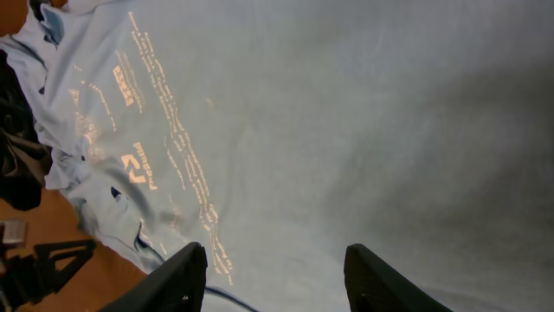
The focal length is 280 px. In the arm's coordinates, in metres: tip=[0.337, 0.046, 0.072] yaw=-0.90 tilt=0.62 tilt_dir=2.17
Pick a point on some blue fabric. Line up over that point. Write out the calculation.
Blue fabric: pixel (347, 130)
Where the gripper would land: (360, 173)
Gap right in the picture ≈ -0.011 m
Gap up in the picture ≈ 0.024 m
Picture right, in the arm's axes = (cos(yaw), sin(yaw)) = (cos(-0.90), sin(-0.90)) = (0.622, -0.783)
Picture up, in the arm's axes = (-sin(yaw), cos(yaw)) = (0.783, 0.622)
Move = gap right × picture right + gap up × picture up = -0.011 × (0.622, -0.783) + 0.024 × (0.783, 0.622) = (0.012, 0.024) m
Goal = tip + move = (0.337, 0.046) + (0.012, 0.024) = (0.349, 0.070) m
Distance to move = √(0.012² + 0.024²) = 0.027 m
Lined up before the move (within 0.02 m)? 0.027 ≥ 0.02, so no
